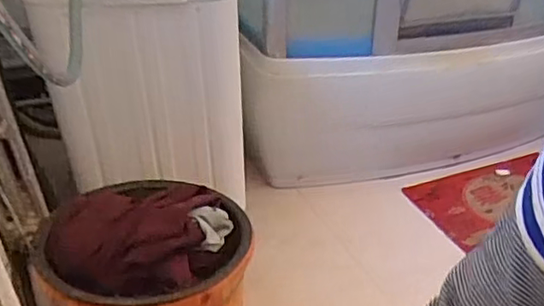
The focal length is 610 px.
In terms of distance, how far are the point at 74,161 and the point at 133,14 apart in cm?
57.5

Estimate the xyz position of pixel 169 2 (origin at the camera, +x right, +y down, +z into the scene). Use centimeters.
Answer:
(-18.4, -28.0, 126.2)

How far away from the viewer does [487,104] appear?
2.038 metres

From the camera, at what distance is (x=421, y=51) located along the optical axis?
1841 mm

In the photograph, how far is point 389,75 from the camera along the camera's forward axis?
5.993 ft

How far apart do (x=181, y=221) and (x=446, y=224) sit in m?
0.978

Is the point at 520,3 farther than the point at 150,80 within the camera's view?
Yes

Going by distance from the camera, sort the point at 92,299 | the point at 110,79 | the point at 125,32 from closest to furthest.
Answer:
the point at 92,299, the point at 125,32, the point at 110,79

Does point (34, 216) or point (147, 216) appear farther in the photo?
point (34, 216)

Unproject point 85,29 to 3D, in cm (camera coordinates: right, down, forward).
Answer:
(-34.4, -22.8, 129.4)

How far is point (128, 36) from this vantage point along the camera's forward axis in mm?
1329

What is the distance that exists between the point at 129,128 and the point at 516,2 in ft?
4.054

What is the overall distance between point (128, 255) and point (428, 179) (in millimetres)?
1228

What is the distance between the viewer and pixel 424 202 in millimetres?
1965

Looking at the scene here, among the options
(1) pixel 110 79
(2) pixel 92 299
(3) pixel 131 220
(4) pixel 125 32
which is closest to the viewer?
(2) pixel 92 299

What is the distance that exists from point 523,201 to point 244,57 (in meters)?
1.368

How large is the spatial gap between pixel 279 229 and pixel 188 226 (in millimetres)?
749

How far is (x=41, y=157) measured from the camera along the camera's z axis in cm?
218.3

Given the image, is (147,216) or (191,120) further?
(191,120)

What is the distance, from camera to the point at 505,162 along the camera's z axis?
2153mm

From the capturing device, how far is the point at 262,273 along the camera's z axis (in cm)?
177.7

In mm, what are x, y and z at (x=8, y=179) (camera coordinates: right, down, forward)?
(-526, 62, 1361)

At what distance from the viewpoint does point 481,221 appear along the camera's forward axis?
1.901 meters
